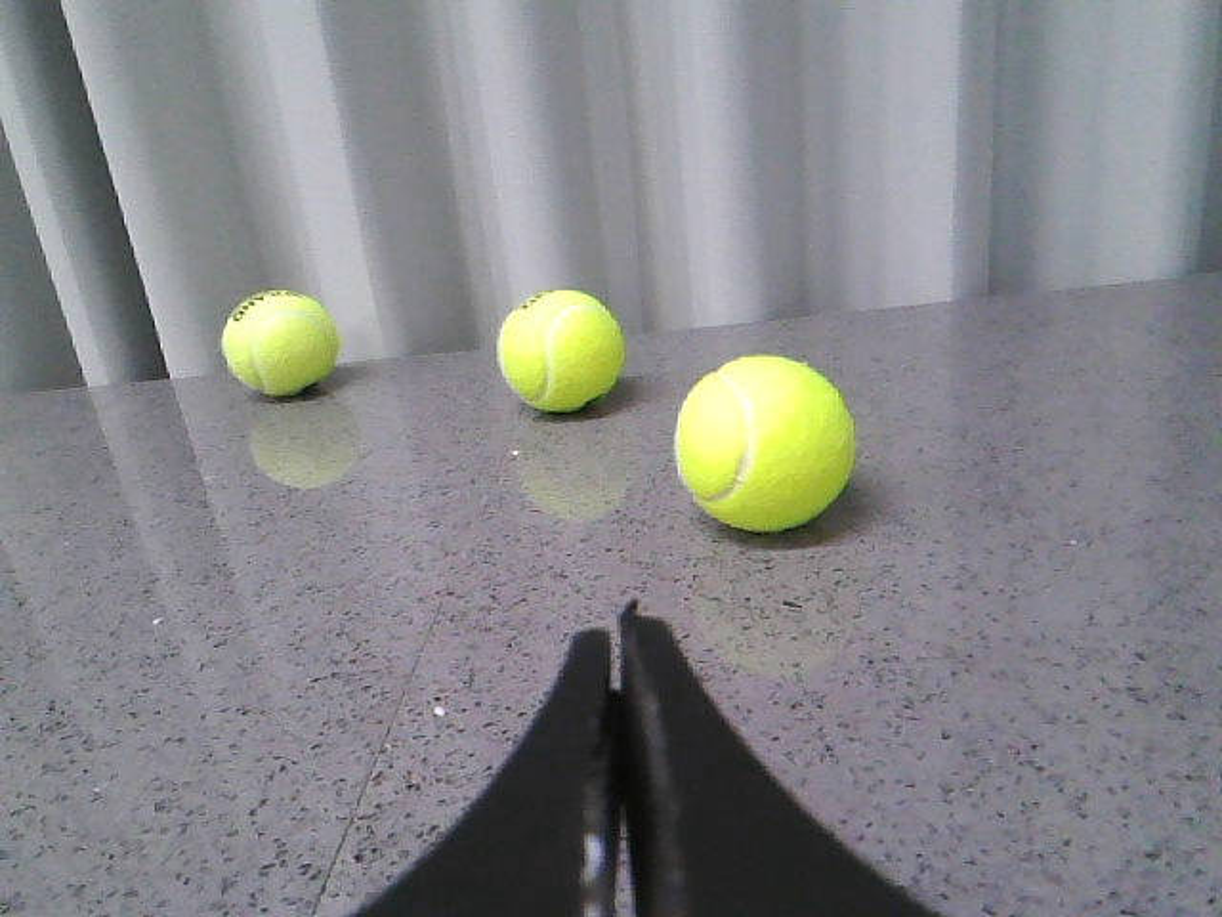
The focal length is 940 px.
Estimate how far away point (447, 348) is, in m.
0.690
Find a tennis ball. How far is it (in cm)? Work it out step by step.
Location: (766, 425)
Edge pixels: (674, 444), (854, 444)
Span in the image = 854 - 674 = 180 px
Actual span ≈ 6.5 cm
Depth = focal length * actual span / span in the image = 940 * 6.5 / 180 = 33.9 cm
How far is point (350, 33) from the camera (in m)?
0.594
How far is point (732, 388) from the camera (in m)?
0.337
